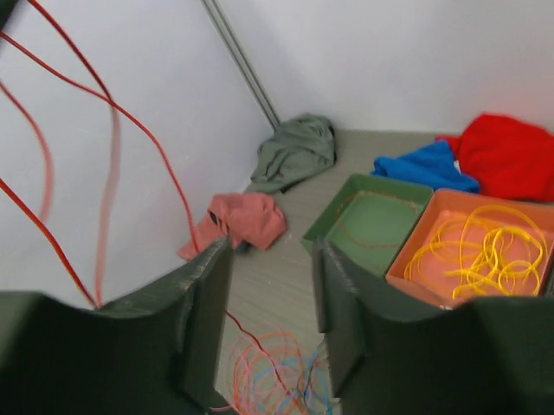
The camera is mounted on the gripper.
The lateral move that lines the hand up with the orange tray at x=418, y=287 is 20.4 cm to the right.
The forward offset of the orange tray at x=418, y=287 from the gripper's fingertips along the gripper's axis is 14.2 cm.
